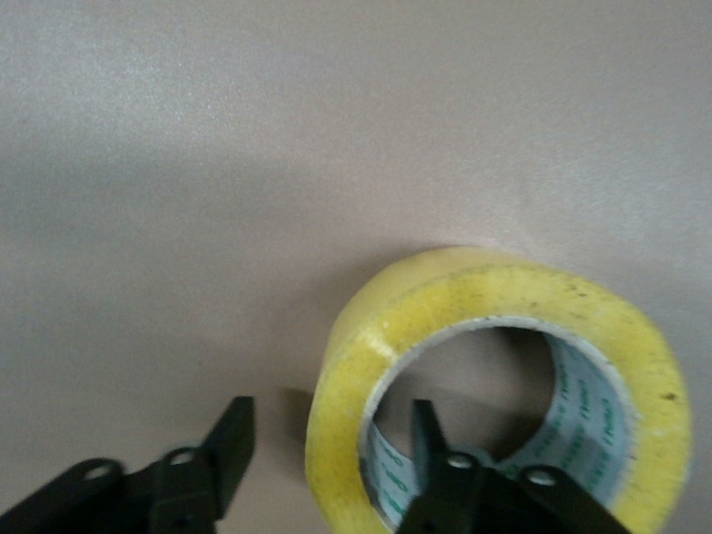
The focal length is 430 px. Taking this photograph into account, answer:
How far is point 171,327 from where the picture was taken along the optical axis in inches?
6.50

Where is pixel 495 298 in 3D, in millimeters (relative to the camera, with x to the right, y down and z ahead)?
(36, 7, 114)

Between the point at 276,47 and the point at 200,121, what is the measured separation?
0.123 ft

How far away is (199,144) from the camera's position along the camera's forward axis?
0.155 m

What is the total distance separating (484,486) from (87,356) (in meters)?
0.152

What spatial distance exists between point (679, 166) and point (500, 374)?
0.099 meters

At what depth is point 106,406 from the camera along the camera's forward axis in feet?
0.559

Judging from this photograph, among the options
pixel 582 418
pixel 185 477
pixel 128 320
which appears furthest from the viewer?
pixel 128 320

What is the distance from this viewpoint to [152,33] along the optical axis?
0.491 feet

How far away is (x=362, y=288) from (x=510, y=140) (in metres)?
0.075

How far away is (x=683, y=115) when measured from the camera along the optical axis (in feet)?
0.495

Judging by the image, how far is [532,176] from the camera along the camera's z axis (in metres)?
0.155

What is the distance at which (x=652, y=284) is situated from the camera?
0.524 feet

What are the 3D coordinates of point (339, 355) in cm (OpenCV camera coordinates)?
(-0.5, 2.3, 11.8)

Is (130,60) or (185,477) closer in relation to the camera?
(185,477)

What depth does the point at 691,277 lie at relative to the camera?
159mm

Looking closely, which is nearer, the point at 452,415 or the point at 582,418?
the point at 582,418
